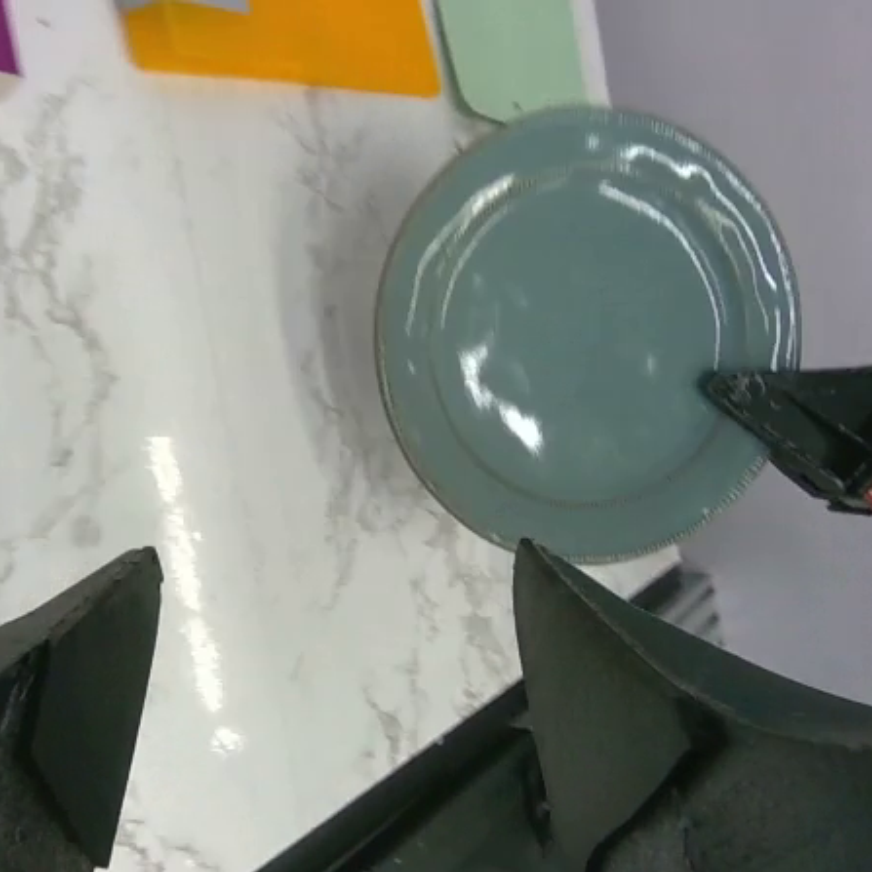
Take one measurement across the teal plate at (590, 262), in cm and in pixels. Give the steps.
Physical size ≈ 22.0 cm
Opposite edges: (509, 547), (660, 121)
Apparent size = √((660 − 509)² + (547 − 121)²) = 452 px
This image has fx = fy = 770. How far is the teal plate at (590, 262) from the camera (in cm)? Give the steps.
Depth = focal length × physical size / apparent size = 770 × 22.0 / 452 = 37.5 cm
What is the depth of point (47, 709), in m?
0.09
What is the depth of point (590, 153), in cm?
36.8
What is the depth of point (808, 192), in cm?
67.0
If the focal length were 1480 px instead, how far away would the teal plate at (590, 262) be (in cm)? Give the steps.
Depth = focal length × physical size / apparent size = 1480 × 22.0 / 452 = 72.0 cm
